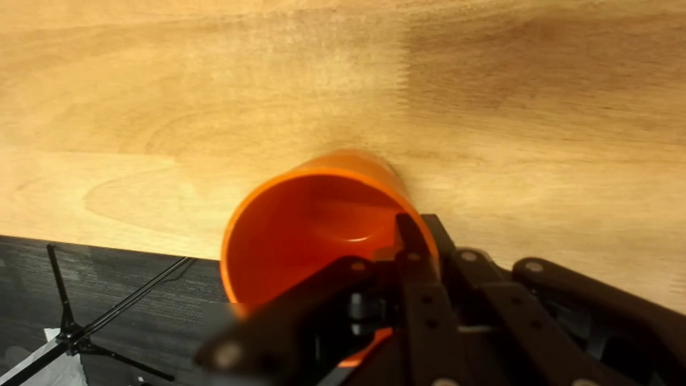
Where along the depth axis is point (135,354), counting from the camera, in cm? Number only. 148.3
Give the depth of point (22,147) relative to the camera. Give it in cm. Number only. 27.6
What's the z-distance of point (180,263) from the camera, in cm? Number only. 121.4
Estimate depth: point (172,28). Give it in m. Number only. 0.215
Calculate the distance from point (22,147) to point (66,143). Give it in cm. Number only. 4.1
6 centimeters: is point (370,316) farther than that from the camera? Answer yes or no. Yes.
